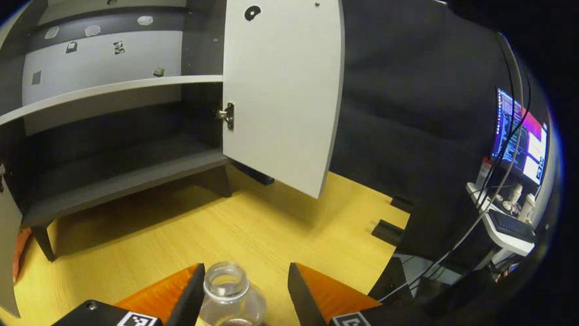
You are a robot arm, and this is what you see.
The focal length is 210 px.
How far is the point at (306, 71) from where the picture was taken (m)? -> approx. 0.255m
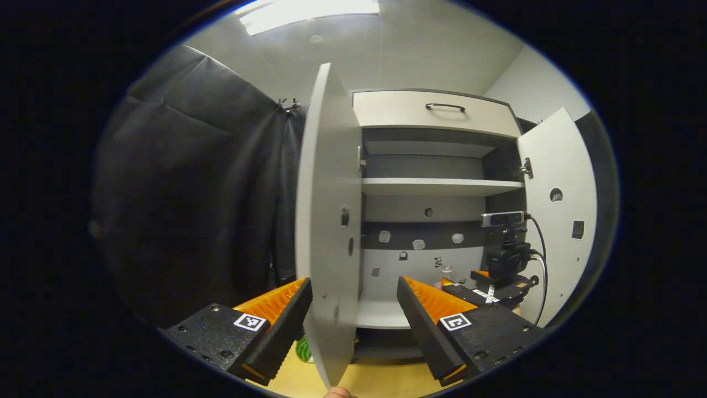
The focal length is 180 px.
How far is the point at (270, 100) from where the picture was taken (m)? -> approx. 0.719m
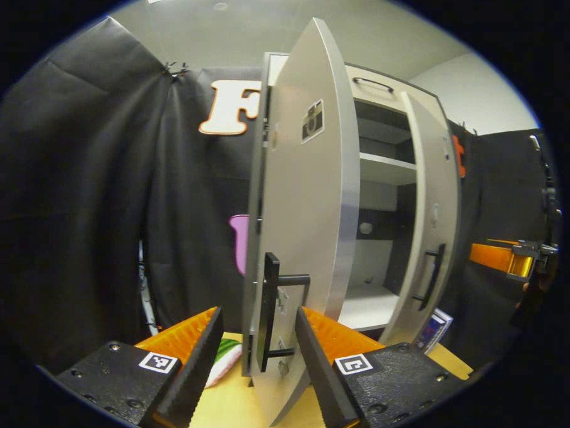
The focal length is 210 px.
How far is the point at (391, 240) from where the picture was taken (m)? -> approx. 0.693m
